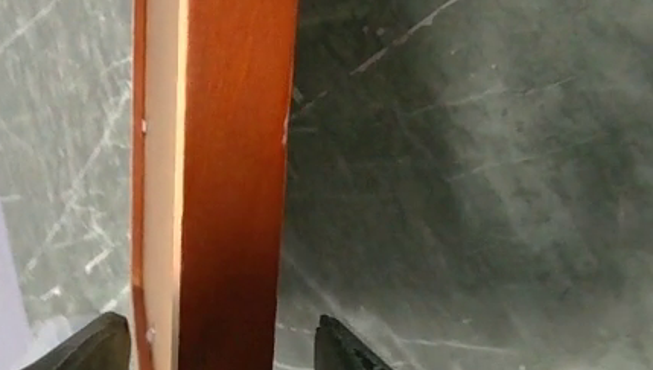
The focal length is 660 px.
<question>Is the camera closer to the surface at (538, 12) than to the surface at (187, 328)? True or false?</question>
<answer>false</answer>
<question>At what distance from the camera does the surface at (99, 366) appear, in millimeters? Reply in plain English.</question>
<answer>The camera is separated from the surface at (99, 366) by 98 millimeters.</answer>
<question>What's the camera's distance to the surface at (398, 350), in millimeters? Reply in plain English.</question>
<answer>The estimated depth of the surface at (398, 350) from the camera is 312 millimeters.</answer>
<question>Figure out the depth difference between the surface at (326, 148) and the closer surface at (227, 139)
I need it in millimeters. Reply in plain English.</question>
<answer>In this image, the surface at (326, 148) is behind the surface at (227, 139) by roughly 217 millimeters.</answer>
